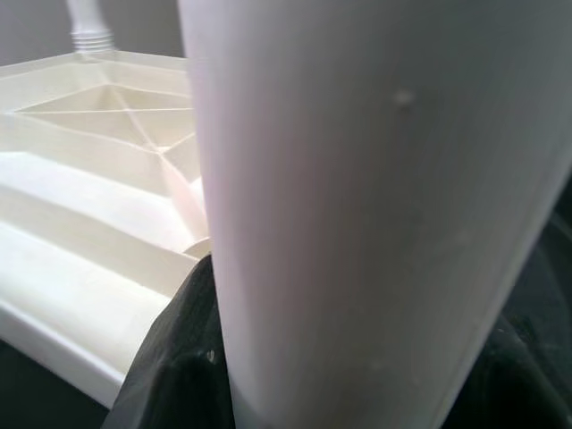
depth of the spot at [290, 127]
The spot at [290, 127] lies at roughly 4.4cm from the camera.
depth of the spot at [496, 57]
The spot at [496, 57] lies at roughly 3.9cm from the camera.
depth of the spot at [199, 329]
The spot at [199, 329] lies at roughly 6.1cm from the camera.
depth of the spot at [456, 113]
The spot at [456, 113] lies at roughly 4.0cm from the camera.
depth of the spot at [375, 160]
The spot at [375, 160] lies at roughly 4.3cm from the camera.
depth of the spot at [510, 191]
The spot at [510, 191] lies at roughly 4.6cm from the camera.
